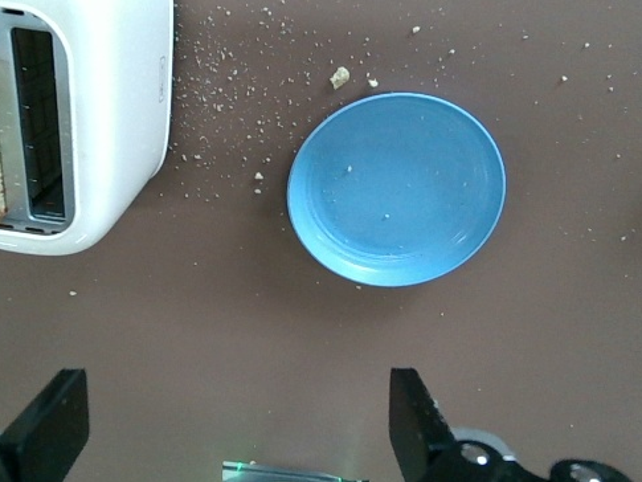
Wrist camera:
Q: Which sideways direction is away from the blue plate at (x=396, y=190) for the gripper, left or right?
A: left
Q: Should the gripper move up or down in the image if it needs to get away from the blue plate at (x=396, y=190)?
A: down
